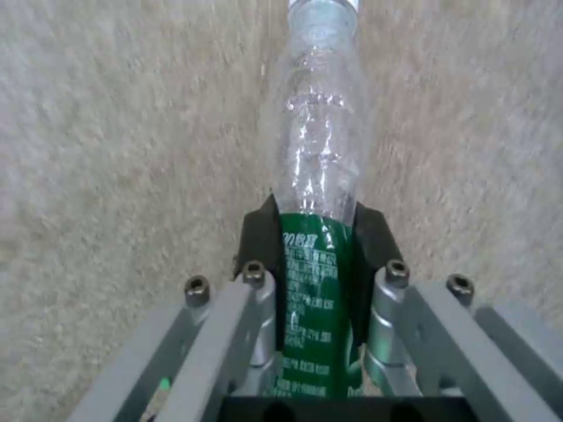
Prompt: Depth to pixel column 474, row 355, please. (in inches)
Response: 2.3 inches.

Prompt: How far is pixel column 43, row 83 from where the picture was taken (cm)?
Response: 17.0 centimetres.

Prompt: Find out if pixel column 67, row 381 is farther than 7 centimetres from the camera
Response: Yes.

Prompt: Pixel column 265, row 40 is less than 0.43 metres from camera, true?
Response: Yes.

